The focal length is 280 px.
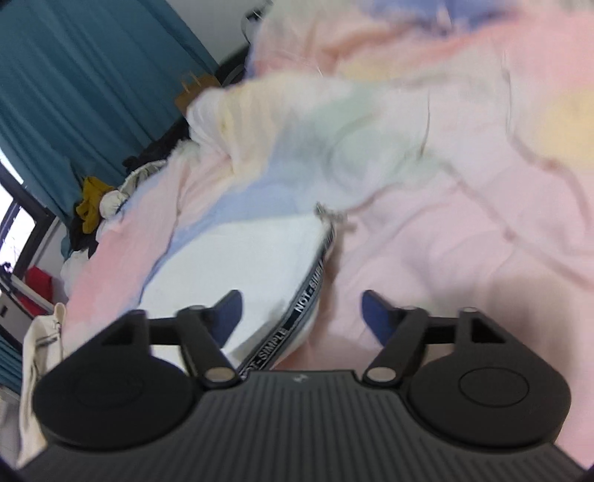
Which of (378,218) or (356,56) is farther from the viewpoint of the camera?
(356,56)

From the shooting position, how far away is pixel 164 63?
133.9cm

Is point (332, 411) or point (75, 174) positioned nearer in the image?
point (332, 411)

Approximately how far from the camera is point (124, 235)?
1.566 ft

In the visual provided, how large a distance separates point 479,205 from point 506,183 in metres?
0.028

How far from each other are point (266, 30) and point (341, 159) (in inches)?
17.93

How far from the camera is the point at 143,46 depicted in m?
1.207

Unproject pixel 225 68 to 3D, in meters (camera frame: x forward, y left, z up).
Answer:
(1.273, 0.420, 0.895)

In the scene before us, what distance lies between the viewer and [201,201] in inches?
16.70

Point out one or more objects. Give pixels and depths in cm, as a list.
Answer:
- pastel bedspread (464, 241): 14.5 cm

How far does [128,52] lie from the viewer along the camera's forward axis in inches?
45.73

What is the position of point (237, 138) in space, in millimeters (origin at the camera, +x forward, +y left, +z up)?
(422, 106, 153)

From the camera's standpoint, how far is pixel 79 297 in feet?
1.459

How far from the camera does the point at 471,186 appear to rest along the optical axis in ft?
0.523

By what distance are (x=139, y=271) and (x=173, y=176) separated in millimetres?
231

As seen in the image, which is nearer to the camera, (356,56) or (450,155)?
(450,155)

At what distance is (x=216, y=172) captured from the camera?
46.3 centimetres

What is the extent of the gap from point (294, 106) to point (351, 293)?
0.697 feet
